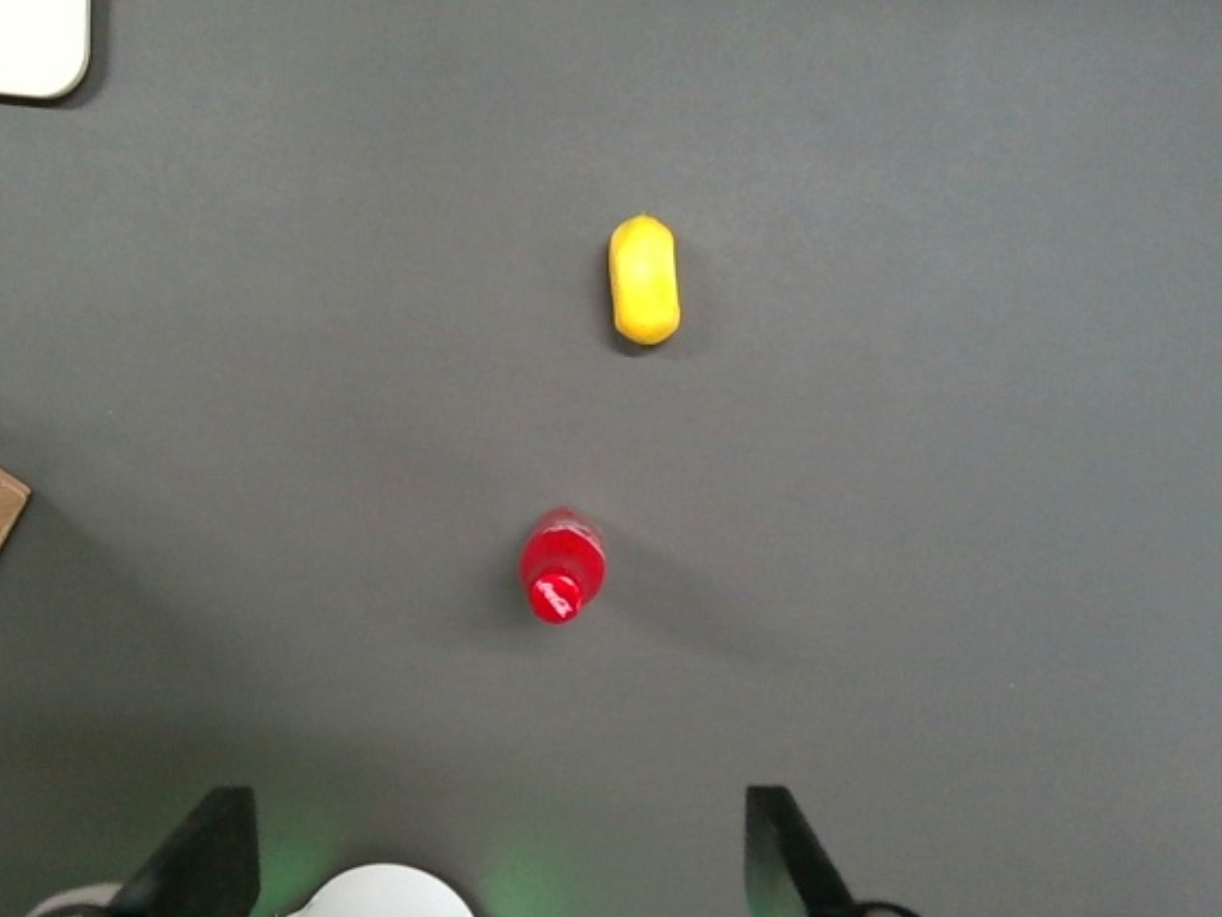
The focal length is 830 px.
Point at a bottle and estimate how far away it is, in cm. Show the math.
Location: (564, 554)
Edges: (526, 549), (601, 586)
Apparent size = sqrt((601 - 526)**2 + (586 - 549)**2) = 84 px
True size ~ 4.9 cm
Depth = focal length * true size / apparent size = 830 * 4.9 / 84 = 48.4 cm
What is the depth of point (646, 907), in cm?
63.9
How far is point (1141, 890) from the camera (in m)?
0.623
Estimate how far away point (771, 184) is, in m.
0.569
